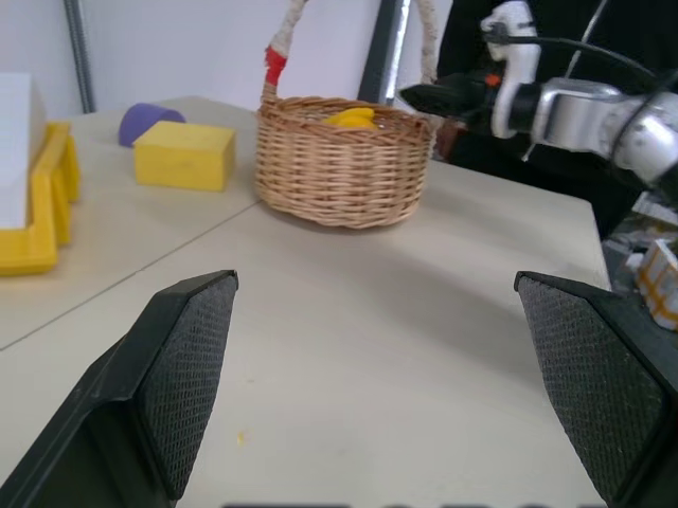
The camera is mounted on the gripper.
From the camera's point of view, which is nearer: the spot at (637, 369) or the spot at (355, 455)?

The spot at (637, 369) is closer.

Which is nearest the camera out of the spot at (477, 110) and the spot at (251, 221)?

The spot at (477, 110), I think.

What is the distance between the camera and the spot at (327, 472)? A rough figure will do.

Maybe 23 cm.

Guess how far the spot at (404, 209) is from the lens. A rough figure will do.

Close to 48 cm.

The spot at (649, 398) is how far from the camera? A rough figure will do.

I'd estimate 6 cm.

